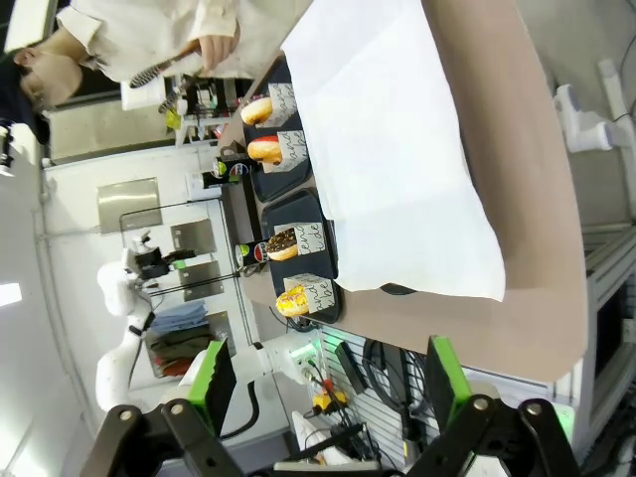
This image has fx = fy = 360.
Question: Depth difference? the spot at (116, 192) vs. the spot at (485, 114). Report lengths in cm. Number only.
Answer: 302.1

Question: From the camera's point of view, is the spot at (392, 91) more than 56 cm away? Reply YES or NO.
Answer: NO

Question: How far is the spot at (315, 343) from me, looking through this camera (cm)? Number only.
Answer: 115.1

Question: Which is closer: the spot at (190, 286), the spot at (396, 23)?
Answer: spot at (396, 23)

Question: Is the spot at (105, 105) more distant from the camera than 600 cm? Reply YES or NO.
Answer: NO

